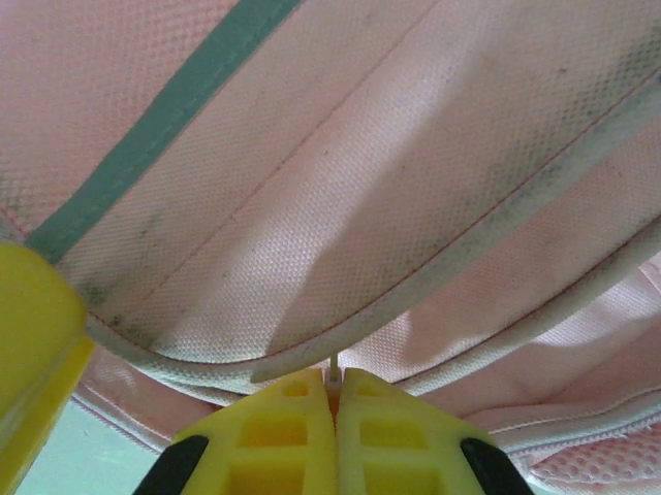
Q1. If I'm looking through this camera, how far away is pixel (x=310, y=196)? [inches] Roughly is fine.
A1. 4 inches

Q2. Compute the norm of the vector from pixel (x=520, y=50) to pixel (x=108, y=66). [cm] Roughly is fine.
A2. 10 centimetres

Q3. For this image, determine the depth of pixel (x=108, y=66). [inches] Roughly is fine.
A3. 4 inches

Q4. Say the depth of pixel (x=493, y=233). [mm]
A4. 93 millimetres

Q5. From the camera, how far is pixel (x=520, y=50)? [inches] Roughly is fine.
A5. 4 inches

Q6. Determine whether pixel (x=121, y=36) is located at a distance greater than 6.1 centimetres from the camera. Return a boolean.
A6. true

